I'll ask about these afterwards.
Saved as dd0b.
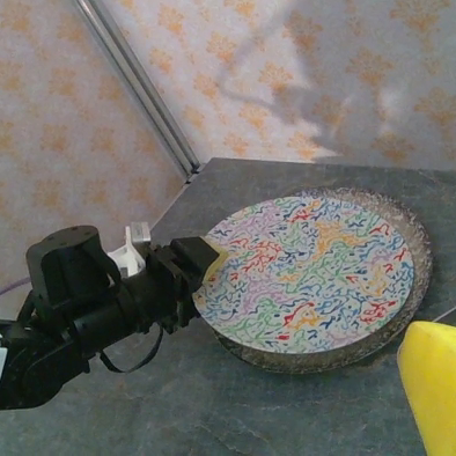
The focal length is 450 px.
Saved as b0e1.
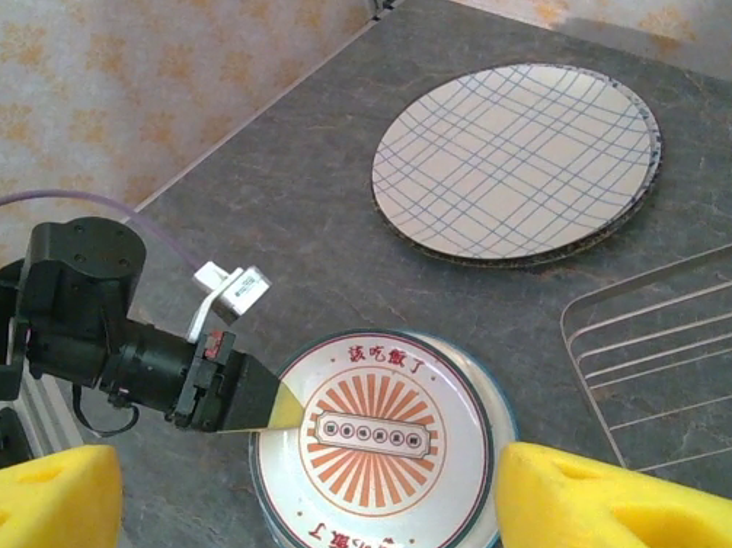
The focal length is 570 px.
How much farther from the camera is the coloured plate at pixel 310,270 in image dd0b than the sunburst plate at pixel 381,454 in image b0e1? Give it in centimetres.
8
